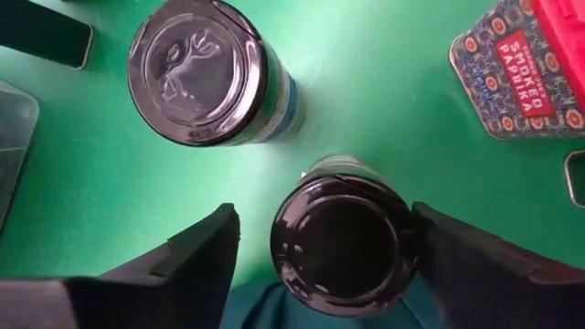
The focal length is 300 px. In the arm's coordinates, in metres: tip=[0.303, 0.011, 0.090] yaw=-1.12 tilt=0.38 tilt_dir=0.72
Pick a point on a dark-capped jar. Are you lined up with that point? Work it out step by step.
Dark-capped jar: at (343, 242)
Where the gripper would land: (322, 218)
Gap right in the picture ≈ 0.006 m
Gap up in the picture ≈ -0.003 m
Picture right, in the arm's axes = (cos(yaw), sin(yaw)) = (cos(-1.12), sin(-1.12)) = (0.436, -0.900)
Picture up, in the arm's axes = (-sin(yaw), cos(yaw)) = (0.900, 0.436)
Move = gap right * picture right + gap up * picture up = 0.006 * (0.436, -0.900) + (-0.003) * (0.900, 0.436) = (0.000, -0.007) m
Goal = tip + move = (0.303, 0.011) + (0.000, -0.007) = (0.303, 0.004) m
Length of the move = sqrt(0.000^2 + (-0.007)^2) = 0.007 m
Lined up (within 0.02 m)? 0.007 < 0.02, so yes
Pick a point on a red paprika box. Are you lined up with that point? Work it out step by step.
Red paprika box: at (529, 74)
Where the gripper would land: (322, 218)
Gap right in the picture ≈ 0.082 m
Gap up in the picture ≈ 0.055 m
Picture right, in the arm's axes = (cos(yaw), sin(yaw)) = (cos(-1.12), sin(-1.12)) = (0.436, -0.900)
Picture up, in the arm's axes = (-sin(yaw), cos(yaw)) = (0.900, 0.436)
Move = gap right * picture right + gap up * picture up = 0.082 * (0.436, -0.900) + 0.055 * (0.900, 0.436) = (0.085, -0.050) m
Goal = tip + move = (0.303, 0.011) + (0.085, -0.050) = (0.388, -0.039) m
Length of the move = sqrt(0.085^2 + (-0.050)^2) = 0.099 m
Lined up (within 0.02 m)? 0.099 >= 0.02, so no
